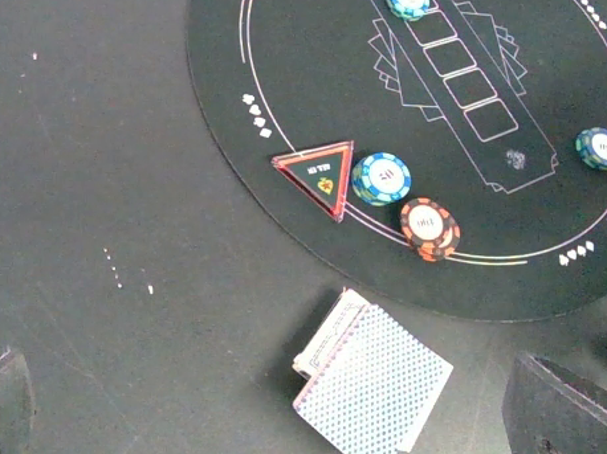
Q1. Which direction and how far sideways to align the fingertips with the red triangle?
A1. 1.4 in right

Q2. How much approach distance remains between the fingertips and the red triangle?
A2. ~12.0 in

